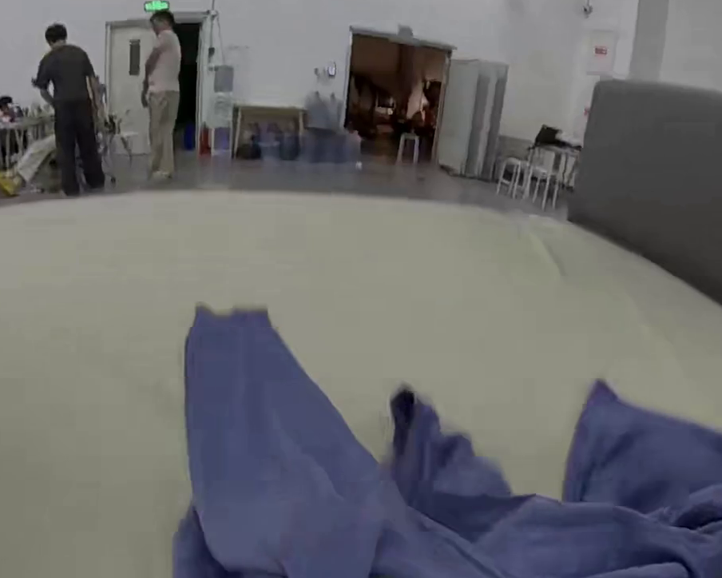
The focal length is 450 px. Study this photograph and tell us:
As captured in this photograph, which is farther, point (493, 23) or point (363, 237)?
point (493, 23)

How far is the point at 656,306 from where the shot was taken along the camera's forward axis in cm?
76.0

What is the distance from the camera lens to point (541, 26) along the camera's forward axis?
6839mm

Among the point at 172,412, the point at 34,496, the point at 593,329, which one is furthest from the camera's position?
the point at 593,329

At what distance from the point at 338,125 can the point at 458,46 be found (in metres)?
2.46

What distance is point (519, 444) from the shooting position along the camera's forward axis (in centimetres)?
34.6

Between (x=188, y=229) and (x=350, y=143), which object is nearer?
(x=188, y=229)

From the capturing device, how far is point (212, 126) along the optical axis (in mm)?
6115

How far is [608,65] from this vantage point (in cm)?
652.0

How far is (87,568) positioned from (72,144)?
169.45 inches

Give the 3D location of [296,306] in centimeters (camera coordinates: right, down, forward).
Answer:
(-7.7, 2.0, 54.4)

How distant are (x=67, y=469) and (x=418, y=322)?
1.328 ft

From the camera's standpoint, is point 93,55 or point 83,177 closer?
point 83,177

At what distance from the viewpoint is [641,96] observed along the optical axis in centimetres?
109.8

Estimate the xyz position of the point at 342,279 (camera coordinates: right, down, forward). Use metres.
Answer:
(-0.026, -0.014, 0.649)

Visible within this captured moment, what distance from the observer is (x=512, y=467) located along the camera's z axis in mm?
320

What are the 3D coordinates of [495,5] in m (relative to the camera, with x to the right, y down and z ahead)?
(2.227, -4.770, 6.560)

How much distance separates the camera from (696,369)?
0.53 metres

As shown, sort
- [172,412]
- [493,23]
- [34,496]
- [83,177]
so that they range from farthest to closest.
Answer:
[493,23] → [83,177] → [172,412] → [34,496]

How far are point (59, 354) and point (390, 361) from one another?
341mm

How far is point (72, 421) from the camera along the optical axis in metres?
0.30

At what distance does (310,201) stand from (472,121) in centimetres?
587.0

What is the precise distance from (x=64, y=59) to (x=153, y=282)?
3.89 metres
